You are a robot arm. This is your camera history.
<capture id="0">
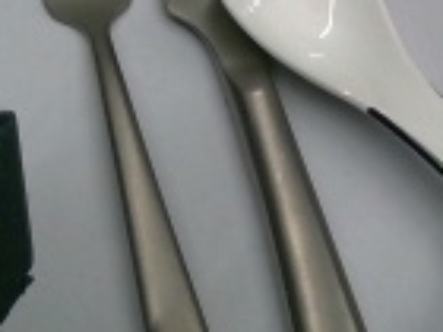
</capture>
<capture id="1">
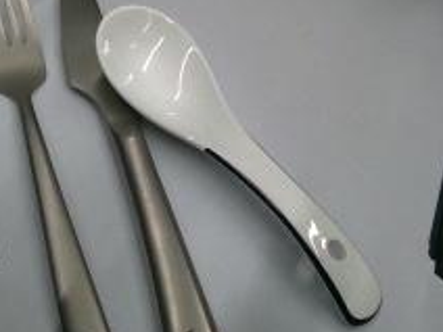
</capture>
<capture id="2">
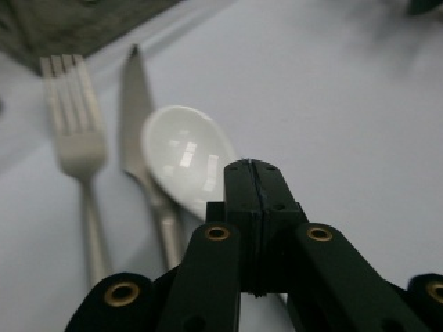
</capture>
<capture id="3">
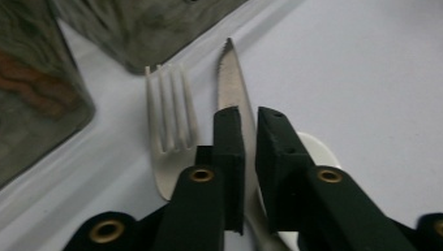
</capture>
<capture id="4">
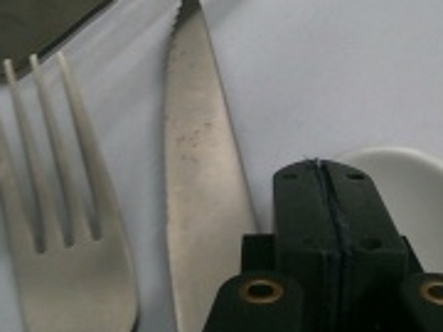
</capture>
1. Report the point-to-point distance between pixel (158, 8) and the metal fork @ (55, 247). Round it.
3 inches.
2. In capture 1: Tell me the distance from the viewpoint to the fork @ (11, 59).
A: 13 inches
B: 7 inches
B
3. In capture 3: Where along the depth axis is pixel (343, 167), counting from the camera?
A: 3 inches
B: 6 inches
B
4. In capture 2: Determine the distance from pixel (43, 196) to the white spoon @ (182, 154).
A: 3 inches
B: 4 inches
A
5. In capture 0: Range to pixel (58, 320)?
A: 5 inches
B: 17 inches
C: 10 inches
A
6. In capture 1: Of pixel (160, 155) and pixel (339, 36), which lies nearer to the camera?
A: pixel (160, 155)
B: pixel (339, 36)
A
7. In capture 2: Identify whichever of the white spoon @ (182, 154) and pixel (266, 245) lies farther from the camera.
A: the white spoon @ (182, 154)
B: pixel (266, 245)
A
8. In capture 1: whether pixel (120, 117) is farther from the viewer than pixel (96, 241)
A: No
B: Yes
B
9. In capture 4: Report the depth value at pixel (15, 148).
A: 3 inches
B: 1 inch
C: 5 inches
C
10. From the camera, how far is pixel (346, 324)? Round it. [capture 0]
5 inches.
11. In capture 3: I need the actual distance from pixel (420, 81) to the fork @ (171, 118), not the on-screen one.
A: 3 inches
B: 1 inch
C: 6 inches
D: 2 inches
C
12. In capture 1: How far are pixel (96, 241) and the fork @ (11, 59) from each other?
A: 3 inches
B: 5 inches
A
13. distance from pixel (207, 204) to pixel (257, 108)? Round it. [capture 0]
1 inch.
